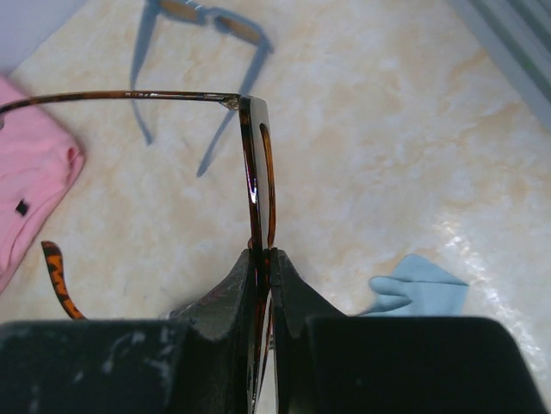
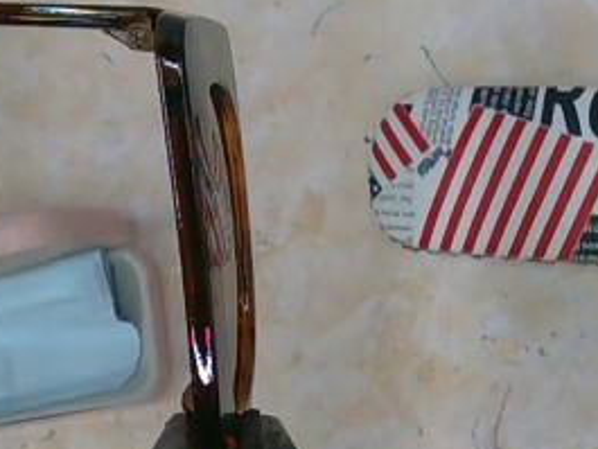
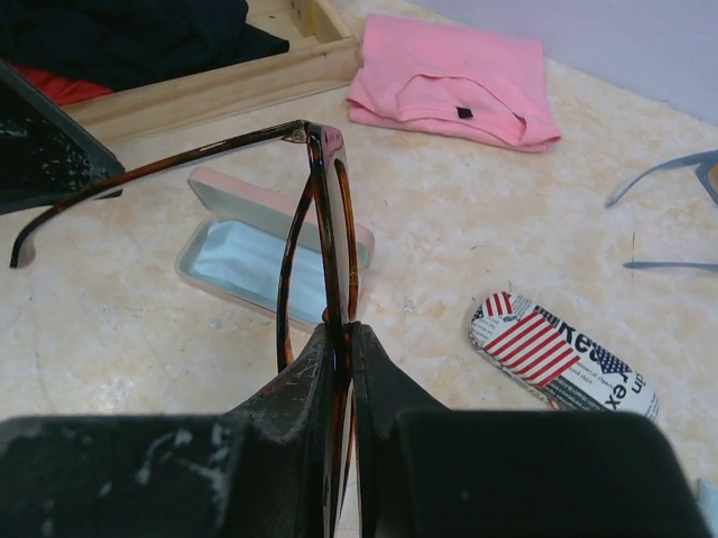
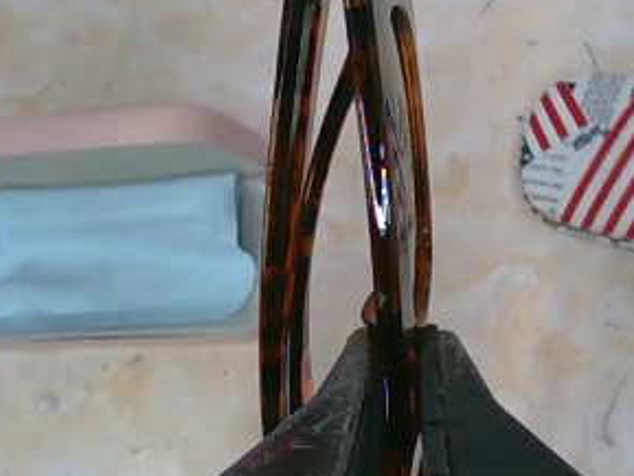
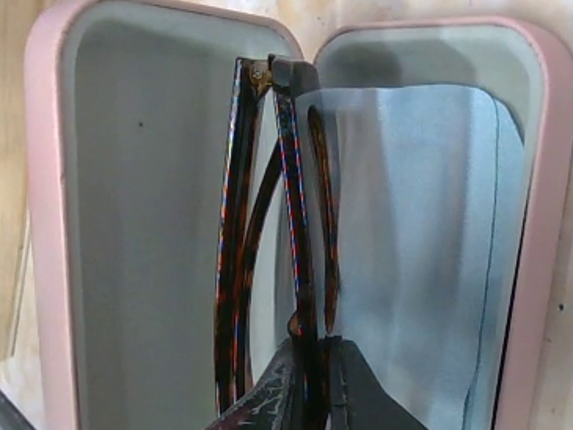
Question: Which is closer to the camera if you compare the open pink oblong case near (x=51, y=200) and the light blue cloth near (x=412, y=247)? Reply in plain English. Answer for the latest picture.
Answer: The nearer to the camera, of the open pink oblong case near (x=51, y=200) and the light blue cloth near (x=412, y=247), is the open pink oblong case.

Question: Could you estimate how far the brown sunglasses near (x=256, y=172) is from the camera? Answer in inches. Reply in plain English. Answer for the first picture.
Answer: The camera sees the brown sunglasses near (x=256, y=172) at a depth of 4.5 in.

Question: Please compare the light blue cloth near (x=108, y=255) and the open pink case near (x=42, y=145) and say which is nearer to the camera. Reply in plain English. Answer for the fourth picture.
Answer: In the depth comparison of the light blue cloth near (x=108, y=255) and the open pink case near (x=42, y=145), the closer one is the open pink case.

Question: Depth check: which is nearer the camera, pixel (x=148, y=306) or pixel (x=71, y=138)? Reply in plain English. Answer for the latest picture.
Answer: Between pixel (x=148, y=306) and pixel (x=71, y=138), the one closer to the camera is pixel (x=71, y=138).

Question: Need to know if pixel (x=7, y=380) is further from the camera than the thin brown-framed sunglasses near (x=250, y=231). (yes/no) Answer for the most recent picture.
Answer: yes

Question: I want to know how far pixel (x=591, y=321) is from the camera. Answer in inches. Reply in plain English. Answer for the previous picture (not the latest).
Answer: Looking through the camera, pixel (x=591, y=321) is about 12.5 in away.

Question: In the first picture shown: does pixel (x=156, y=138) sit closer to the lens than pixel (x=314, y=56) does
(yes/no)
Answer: no

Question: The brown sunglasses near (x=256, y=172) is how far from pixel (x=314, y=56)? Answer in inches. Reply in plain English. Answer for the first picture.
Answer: Measured point to point, pixel (x=314, y=56) and the brown sunglasses near (x=256, y=172) are 9.9 in apart.

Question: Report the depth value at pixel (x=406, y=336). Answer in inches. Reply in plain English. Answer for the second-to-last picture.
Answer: Looking through the camera, pixel (x=406, y=336) is about 5.2 in away.

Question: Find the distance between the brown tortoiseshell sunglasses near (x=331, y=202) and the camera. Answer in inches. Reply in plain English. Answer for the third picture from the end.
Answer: The brown tortoiseshell sunglasses near (x=331, y=202) lies at roughly 4.5 in from the camera.

